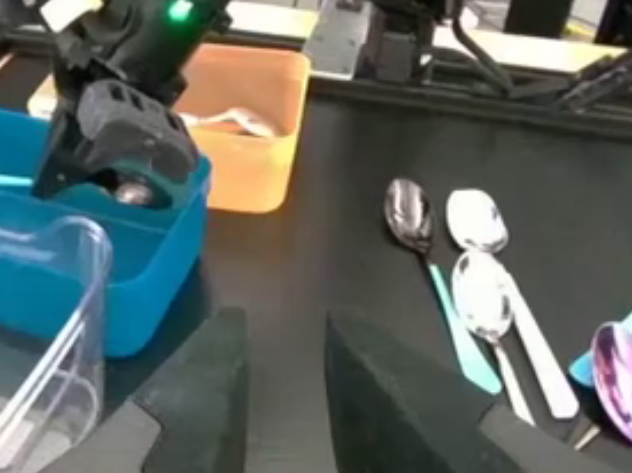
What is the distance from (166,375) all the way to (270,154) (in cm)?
41.8

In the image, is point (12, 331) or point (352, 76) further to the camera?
point (352, 76)

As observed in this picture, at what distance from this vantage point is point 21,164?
19.52 inches

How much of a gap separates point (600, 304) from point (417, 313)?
0.380ft

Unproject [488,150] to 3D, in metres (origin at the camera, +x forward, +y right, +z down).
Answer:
(0.609, 0.133, -0.069)

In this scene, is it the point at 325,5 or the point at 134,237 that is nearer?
the point at 134,237

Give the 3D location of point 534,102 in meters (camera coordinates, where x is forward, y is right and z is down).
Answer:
(0.644, 0.178, -0.112)

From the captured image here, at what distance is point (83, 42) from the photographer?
349 mm

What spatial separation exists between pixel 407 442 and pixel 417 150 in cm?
53.9

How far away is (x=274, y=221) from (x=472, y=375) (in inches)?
6.62

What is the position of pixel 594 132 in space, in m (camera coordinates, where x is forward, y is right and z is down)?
(0.641, 0.224, -0.086)

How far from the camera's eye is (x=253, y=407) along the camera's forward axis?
40.0cm

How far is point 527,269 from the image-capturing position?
1.657 feet

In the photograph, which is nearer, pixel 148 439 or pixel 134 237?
pixel 148 439

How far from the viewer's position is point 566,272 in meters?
0.51

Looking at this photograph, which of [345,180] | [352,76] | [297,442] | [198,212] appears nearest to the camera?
[297,442]

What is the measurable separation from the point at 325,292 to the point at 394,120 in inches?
8.48

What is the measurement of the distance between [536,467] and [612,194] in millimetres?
554

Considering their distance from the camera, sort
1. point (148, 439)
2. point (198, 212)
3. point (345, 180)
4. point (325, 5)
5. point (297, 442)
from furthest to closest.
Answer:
1. point (325, 5)
2. point (345, 180)
3. point (198, 212)
4. point (297, 442)
5. point (148, 439)

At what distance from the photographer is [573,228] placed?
544 millimetres

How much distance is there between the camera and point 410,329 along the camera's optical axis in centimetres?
45.5

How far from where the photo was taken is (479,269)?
0.48 meters

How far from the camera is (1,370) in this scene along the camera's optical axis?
0.40m
